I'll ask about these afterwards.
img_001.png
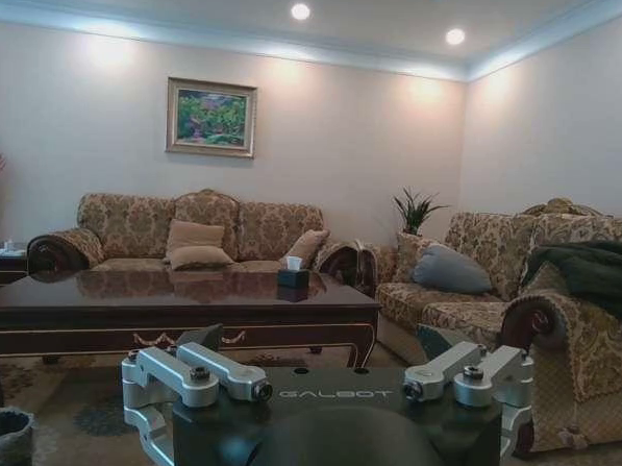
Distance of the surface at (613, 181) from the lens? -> 2.76 metres
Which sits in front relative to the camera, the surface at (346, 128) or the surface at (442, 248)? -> The surface at (442, 248)
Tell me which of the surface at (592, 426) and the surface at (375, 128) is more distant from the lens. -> The surface at (375, 128)
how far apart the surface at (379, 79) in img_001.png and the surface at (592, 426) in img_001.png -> 3.44 metres
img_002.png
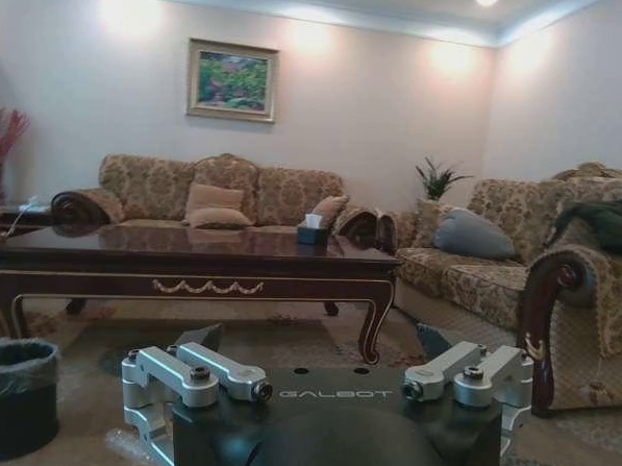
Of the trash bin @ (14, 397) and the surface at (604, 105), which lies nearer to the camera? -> The trash bin @ (14, 397)
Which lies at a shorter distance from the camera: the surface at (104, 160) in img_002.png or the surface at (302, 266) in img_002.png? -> The surface at (302, 266) in img_002.png
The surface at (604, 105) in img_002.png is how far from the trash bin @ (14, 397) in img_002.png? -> 3.74 metres
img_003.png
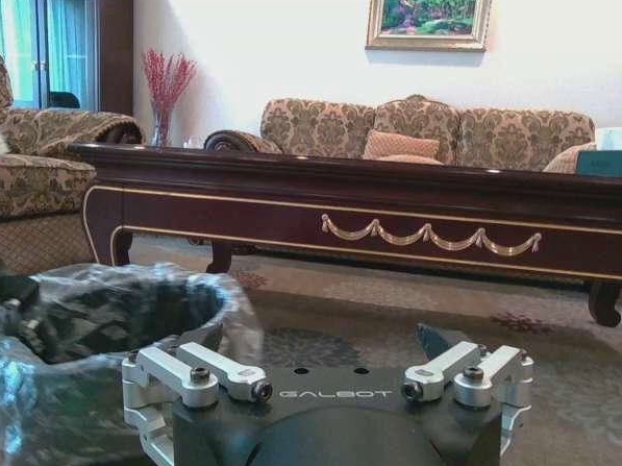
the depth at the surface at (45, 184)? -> 1.32 metres
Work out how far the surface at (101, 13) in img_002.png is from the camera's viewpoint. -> 3.39 metres
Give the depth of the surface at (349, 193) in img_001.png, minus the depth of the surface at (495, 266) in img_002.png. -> 1.89 metres
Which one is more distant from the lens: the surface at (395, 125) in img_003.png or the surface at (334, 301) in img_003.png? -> The surface at (395, 125) in img_003.png
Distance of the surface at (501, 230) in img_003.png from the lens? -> 0.86 metres
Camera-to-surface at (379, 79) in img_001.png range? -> 4.13 metres
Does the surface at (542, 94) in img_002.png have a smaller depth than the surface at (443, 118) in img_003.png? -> No
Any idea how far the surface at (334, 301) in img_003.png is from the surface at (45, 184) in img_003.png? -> 1.09 metres
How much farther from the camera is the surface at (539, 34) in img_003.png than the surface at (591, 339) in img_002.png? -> 1.18 metres
